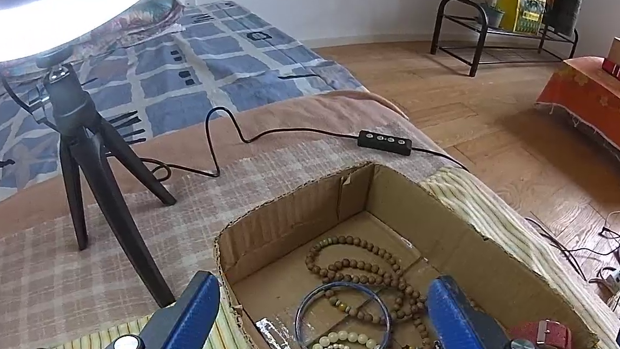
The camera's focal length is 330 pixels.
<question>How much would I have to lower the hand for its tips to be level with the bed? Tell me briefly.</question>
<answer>The tips are 13 cm up.</answer>
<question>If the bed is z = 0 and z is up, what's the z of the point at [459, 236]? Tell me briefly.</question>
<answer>Its height is 5 cm.</answer>
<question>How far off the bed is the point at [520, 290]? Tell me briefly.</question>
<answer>It's 4 cm up.</answer>
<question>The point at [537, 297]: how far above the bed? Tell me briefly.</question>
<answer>It's 5 cm up.</answer>
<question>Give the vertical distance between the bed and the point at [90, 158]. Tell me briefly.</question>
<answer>It's 12 cm up.</answer>
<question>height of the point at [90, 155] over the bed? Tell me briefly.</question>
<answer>Its height is 13 cm.</answer>
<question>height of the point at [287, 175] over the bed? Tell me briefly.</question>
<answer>It's 0 cm up.</answer>
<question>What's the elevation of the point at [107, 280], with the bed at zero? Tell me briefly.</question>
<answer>Its height is 0 cm.</answer>
